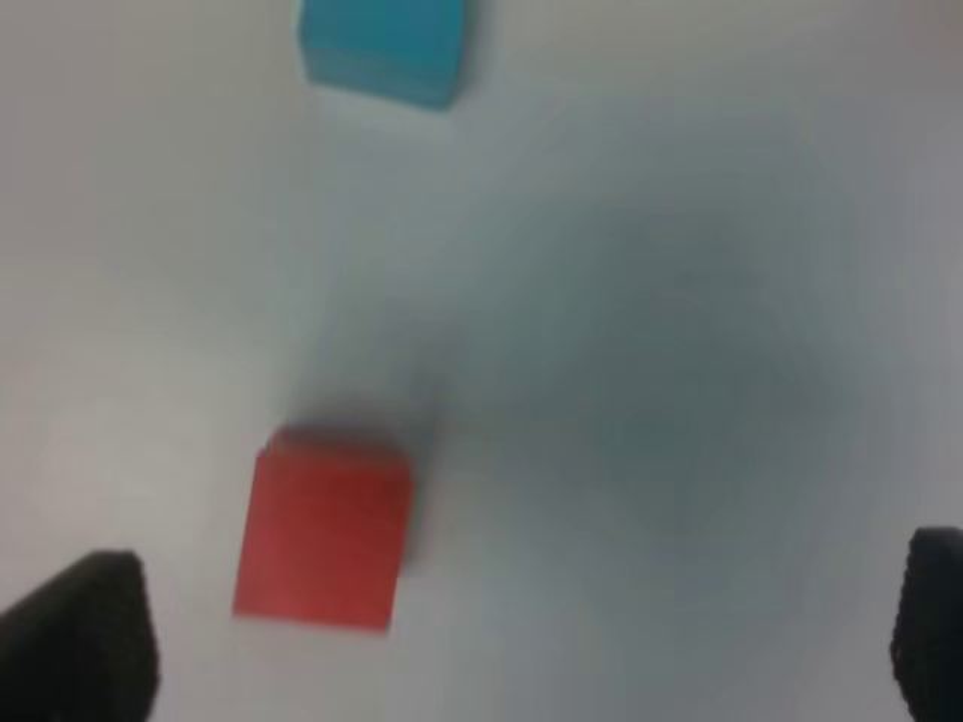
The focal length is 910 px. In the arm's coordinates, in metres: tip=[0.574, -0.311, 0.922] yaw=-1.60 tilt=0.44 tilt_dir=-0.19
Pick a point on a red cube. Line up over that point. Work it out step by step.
Red cube: at (324, 536)
Spot straight below the gripper: (435, 481)
Gap right in the image ≈ -0.030 m
Gap up in the image ≈ -0.010 m
Image right, in the arm's axes = (cos(yaw), sin(yaw)) = (cos(-1.60), sin(-1.60)) = (-0.029, -1.000)
Image up, in the arm's axes = (-sin(yaw), cos(yaw)) = (1.000, -0.029)
Move = gap right × image right + gap up × image up = -0.030 × (-0.029, -1.000) + (-0.010) × (1.000, -0.029) = (-0.009, 0.030) m
Target = tip + move = (0.574, -0.311) + (-0.009, 0.030) = (0.565, -0.281) m
Distance to move = √((-0.009)² + 0.030²) = 0.031 m
Lined up before the move (within 0.02 m)? 0.031 ≥ 0.02, so no
